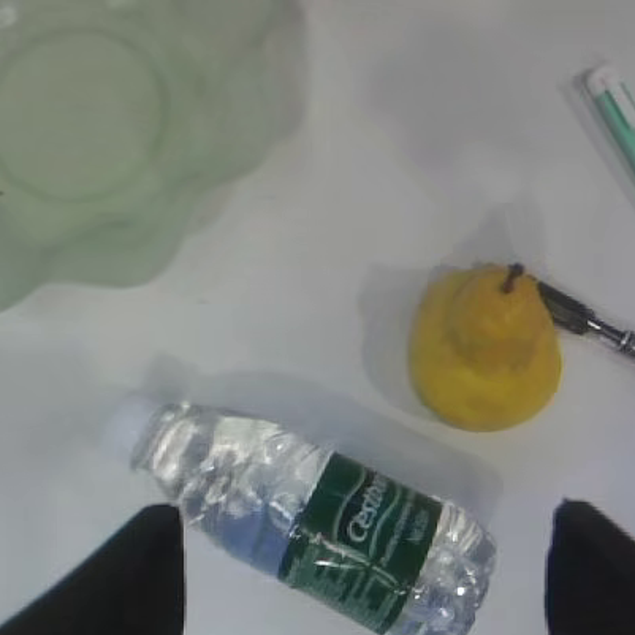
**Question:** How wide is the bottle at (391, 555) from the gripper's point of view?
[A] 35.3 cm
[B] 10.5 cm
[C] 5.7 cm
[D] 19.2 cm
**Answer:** [C] 5.7 cm

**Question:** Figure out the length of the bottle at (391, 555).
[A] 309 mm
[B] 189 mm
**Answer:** [B] 189 mm

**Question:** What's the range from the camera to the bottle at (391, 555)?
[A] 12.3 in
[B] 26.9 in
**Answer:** [A] 12.3 in

